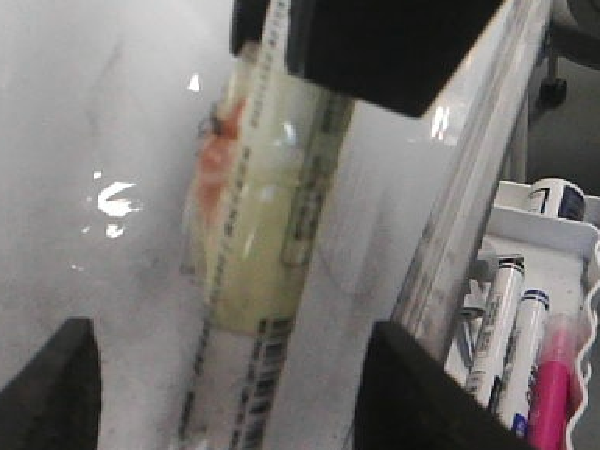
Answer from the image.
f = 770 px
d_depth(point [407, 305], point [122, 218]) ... 54 mm
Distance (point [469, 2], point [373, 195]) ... 161 mm
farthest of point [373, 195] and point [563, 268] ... Point [563, 268]
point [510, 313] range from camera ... 450 mm
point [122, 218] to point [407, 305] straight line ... 98 mm
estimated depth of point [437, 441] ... 87 mm
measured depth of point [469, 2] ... 99 mm
